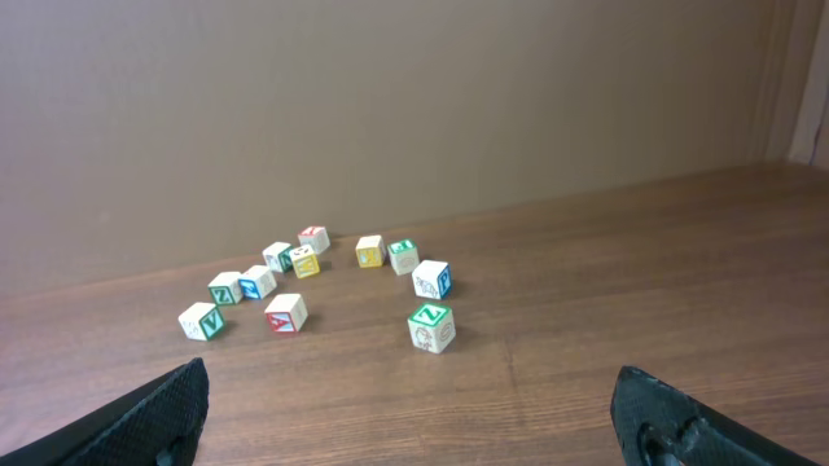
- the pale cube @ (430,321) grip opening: 4 cm
